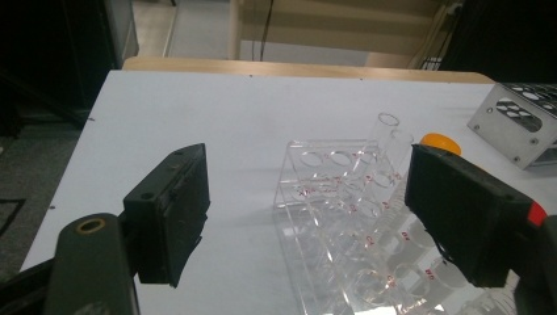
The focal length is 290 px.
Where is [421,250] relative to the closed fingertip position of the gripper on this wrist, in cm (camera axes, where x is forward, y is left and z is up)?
(5.0, -7.1, -5.1)

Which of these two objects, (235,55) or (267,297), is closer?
(267,297)

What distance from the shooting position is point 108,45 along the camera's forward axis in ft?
4.007

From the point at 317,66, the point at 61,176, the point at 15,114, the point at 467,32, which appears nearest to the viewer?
the point at 317,66

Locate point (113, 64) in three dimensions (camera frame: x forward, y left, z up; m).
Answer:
(1.283, 0.746, 0.420)

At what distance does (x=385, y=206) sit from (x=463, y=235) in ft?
0.350

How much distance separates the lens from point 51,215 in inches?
8.63

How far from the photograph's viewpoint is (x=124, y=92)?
36.0 cm

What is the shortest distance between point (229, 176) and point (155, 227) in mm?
216

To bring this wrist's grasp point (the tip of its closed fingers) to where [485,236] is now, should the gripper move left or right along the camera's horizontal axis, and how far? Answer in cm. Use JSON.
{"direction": "right", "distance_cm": 4.2}

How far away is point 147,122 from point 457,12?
1.867 metres

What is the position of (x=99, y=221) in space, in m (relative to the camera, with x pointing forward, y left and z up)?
(0.062, 0.040, -0.014)

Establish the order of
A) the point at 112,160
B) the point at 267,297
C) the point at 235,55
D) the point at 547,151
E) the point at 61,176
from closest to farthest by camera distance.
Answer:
1. the point at 267,297
2. the point at 112,160
3. the point at 547,151
4. the point at 61,176
5. the point at 235,55

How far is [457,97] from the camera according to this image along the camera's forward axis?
0.515 metres

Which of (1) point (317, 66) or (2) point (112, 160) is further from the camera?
(1) point (317, 66)

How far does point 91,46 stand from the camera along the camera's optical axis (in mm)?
1195

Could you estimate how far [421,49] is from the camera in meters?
1.722

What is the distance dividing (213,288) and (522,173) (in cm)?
39.9

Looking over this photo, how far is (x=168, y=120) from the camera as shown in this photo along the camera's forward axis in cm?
33.2

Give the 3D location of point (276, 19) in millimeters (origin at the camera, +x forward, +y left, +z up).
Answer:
(1498, 9, 731)

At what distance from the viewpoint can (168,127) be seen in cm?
32.1

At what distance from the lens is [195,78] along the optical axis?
1.367 feet

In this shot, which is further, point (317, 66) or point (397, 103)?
point (317, 66)

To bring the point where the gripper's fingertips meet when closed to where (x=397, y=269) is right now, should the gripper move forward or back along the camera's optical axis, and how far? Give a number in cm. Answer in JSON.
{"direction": "forward", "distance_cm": 4.0}

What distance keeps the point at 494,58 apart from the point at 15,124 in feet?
6.904

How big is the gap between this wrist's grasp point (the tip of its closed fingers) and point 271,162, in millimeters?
194

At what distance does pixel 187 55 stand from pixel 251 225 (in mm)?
2118
